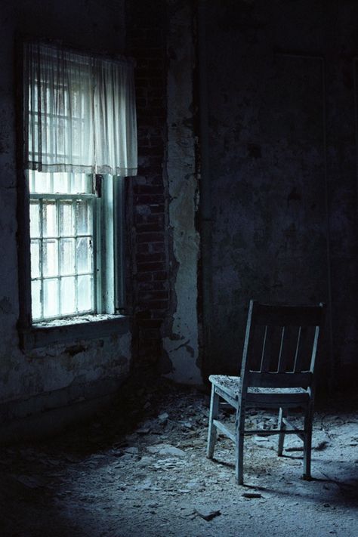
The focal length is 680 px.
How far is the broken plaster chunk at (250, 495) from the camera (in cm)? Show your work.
Edge pixels: (242, 495), (261, 496)
True size ≈ 10.5 cm
Size in the image = √((261 - 242)² + (496 - 495)²) = 19 px
Depth = focal length × true size / size in the image = 680 × 10.5 / 19 = 375.8 cm
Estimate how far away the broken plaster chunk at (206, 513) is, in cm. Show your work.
Edge pixels: (194, 509), (220, 514)
True size ≈ 13.8 cm
Size in the image = √((220 - 194)² + (514 - 509)²) = 26 px
Depth = focal length × true size / size in the image = 680 × 13.8 / 26 = 360.9 cm
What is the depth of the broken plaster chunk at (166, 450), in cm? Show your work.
Edge pixels: (146, 449), (184, 452)
True size ≈ 25.0 cm
Size in the image = √((184 - 146)² + (452 - 449)²) = 38 px
Depth = focal length × true size / size in the image = 680 × 25.0 / 38 = 447.4 cm
